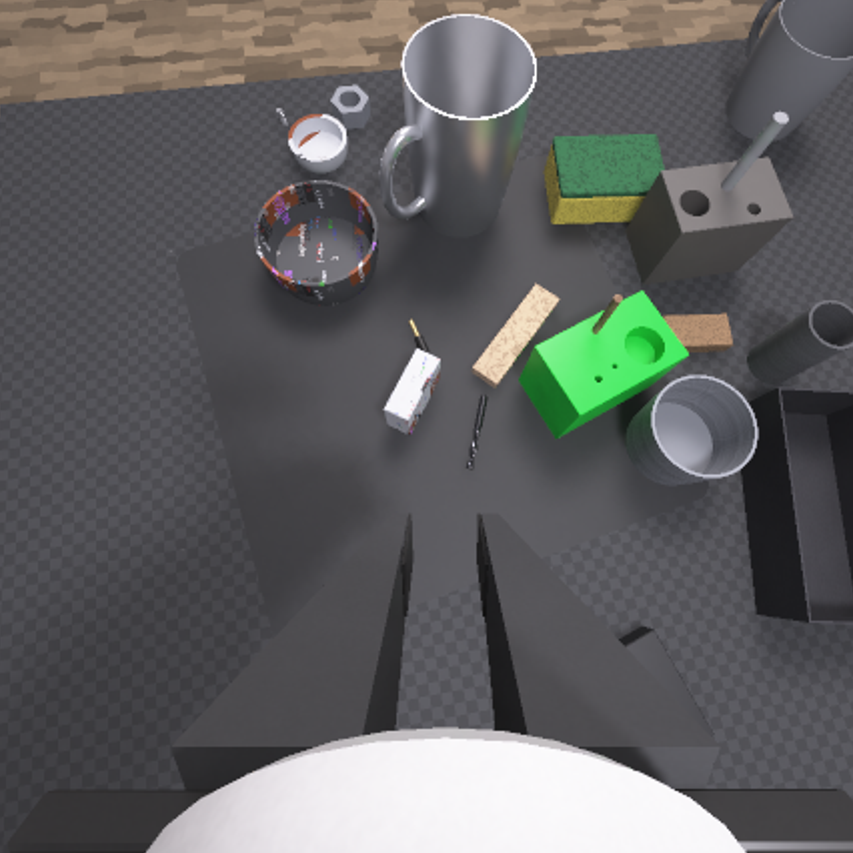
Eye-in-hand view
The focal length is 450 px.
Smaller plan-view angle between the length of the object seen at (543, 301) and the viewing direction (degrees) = 36
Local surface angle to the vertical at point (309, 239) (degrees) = 90
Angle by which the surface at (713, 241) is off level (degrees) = 90
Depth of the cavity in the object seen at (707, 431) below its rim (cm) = 4.6
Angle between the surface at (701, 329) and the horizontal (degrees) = 0
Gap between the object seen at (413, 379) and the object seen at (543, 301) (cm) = 2.9
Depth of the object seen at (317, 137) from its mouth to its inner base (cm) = 1.3
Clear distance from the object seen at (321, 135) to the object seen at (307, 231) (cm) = 4.5
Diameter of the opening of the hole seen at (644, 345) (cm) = 3.1
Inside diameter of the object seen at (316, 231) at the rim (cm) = 9.6
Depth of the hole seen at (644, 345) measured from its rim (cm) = 1.5
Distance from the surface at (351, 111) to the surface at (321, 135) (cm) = 3.7
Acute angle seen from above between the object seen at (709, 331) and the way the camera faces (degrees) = 88
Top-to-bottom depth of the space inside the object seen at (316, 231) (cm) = 3.4
